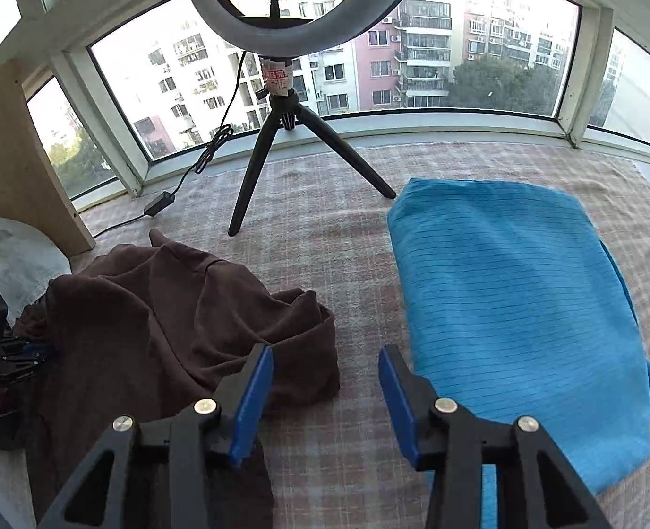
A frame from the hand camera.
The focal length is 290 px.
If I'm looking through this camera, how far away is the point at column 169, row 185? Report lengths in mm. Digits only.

466

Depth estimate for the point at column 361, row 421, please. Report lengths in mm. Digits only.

226

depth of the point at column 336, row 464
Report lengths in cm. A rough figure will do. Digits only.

21

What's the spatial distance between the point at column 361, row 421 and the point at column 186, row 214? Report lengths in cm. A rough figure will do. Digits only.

38

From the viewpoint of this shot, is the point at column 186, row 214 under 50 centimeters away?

yes

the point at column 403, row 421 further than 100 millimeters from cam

no

